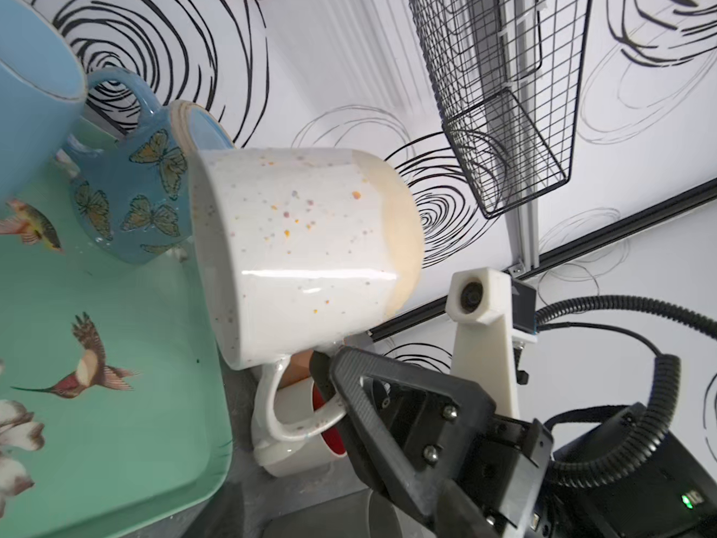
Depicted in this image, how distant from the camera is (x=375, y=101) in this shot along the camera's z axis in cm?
49.2

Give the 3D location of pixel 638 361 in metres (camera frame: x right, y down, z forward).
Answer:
(0.556, 0.174, 0.747)

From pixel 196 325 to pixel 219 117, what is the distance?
0.247 meters

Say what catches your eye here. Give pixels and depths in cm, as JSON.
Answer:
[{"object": "handle", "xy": [267, 416], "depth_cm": 15.3}, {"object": "butterfly mug", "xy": [130, 206], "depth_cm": 27.2}]

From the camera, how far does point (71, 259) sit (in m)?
0.260

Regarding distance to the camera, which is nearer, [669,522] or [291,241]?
[291,241]

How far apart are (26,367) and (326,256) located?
0.208m

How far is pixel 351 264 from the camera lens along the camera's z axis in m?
0.144

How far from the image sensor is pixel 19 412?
193mm

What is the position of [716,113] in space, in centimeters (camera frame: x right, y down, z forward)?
(59.0, -23.9, 64.9)

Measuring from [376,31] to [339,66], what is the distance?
0.054 meters

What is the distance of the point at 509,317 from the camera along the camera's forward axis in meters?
0.220

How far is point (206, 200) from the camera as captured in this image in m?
0.133

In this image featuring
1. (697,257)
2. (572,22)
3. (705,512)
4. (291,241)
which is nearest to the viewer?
(291,241)

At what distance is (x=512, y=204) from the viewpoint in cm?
39.6

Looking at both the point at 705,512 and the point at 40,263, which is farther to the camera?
the point at 40,263

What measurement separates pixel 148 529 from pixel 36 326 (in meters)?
0.148

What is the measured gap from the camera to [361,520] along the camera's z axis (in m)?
0.294
